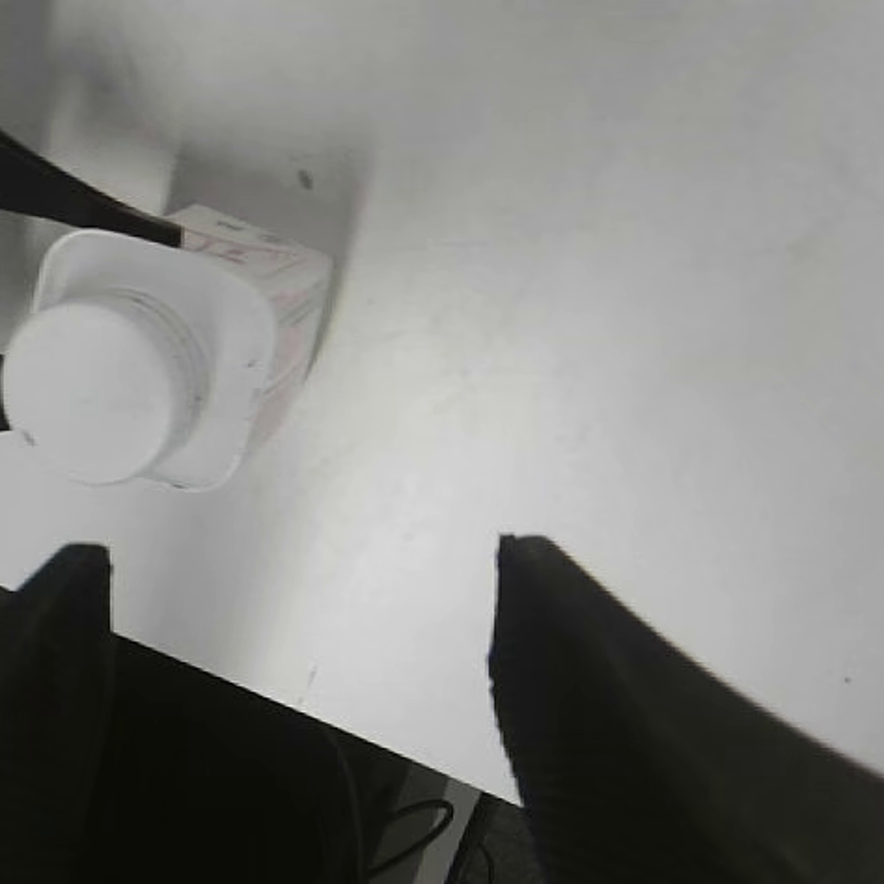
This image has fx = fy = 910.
Find the true width of the cap. Answer: 3.9 centimeters or so.
Depth to the cap, please. Answer: Close to 18.6 centimeters.
